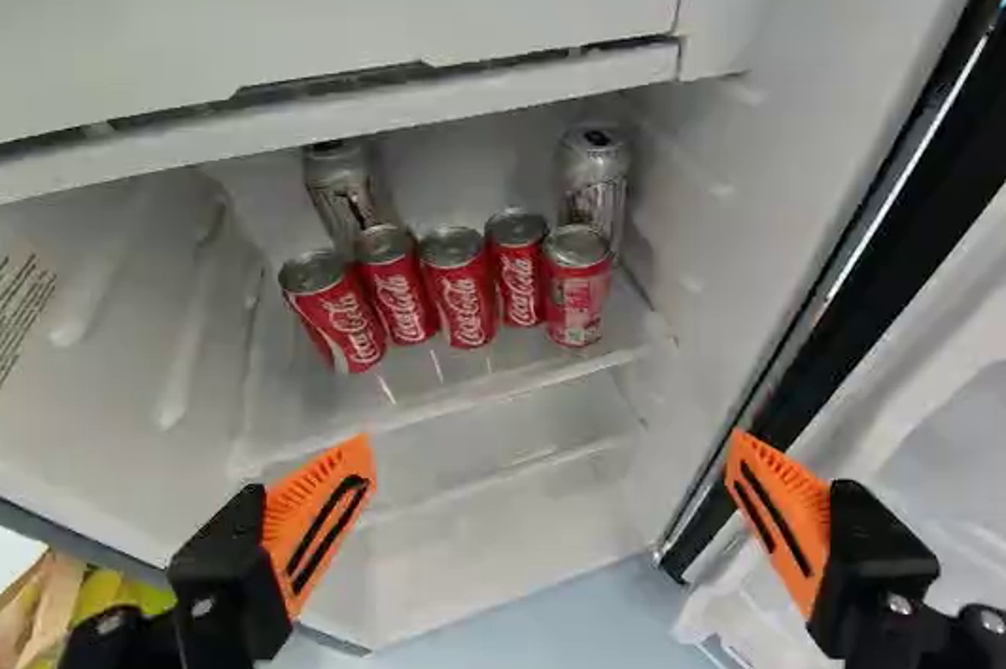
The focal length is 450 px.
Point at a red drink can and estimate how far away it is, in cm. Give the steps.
Pixel: (517, 231)
Edges: (517, 208), (517, 325)
Size in pixels = 325 - 208 = 117 px
Actual size ~ 10.8 cm
Distance = focal length * actual size / size in pixels = 450 * 10.8 / 117 = 41.5 cm
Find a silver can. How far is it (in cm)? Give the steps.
Pixel: (592, 155)
Edges: (561, 184), (624, 192)
Size in pixels = sqrt((624 - 561)**2 + (192 - 184)**2) = 64 px
Actual size ~ 5.5 cm
Distance = focal length * actual size / size in pixels = 450 * 5.5 / 64 = 38.7 cm
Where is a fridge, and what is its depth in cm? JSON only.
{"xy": [861, 72], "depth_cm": 19.6}
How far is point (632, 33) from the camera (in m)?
0.22
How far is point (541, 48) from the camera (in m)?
0.21
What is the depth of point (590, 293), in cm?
37.4
